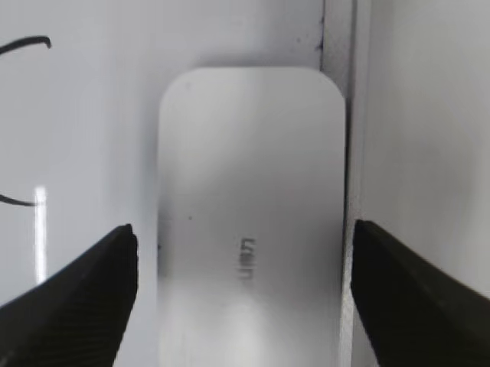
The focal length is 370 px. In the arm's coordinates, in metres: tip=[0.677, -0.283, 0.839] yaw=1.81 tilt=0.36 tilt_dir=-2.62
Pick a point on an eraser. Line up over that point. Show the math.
Eraser: pixel (249, 191)
Going straight down, the gripper lands at: (250, 222)
Offset right in the picture ≈ 0.001 m
Offset up in the picture ≈ 0.018 m
Picture right, in the arm's axes = (cos(yaw), sin(yaw)) = (cos(1.81), sin(1.81)) = (-0.237, 0.972)
Picture up, in the arm's axes = (-sin(yaw), cos(yaw)) = (-0.972, -0.237)
Move = offset right × picture right + offset up × picture up = 0.001 × (-0.237, 0.972) + 0.018 × (-0.972, -0.237) = (-0.018, -0.003) m
Target = tip + move = (0.677, -0.283) + (-0.018, -0.003) = (0.659, -0.286) m
Length of the move = √((-0.018)² + (-0.003)²) = 0.018 m
Lined up to begin with (within 0.02 m)? 0.018 < 0.02, so yes
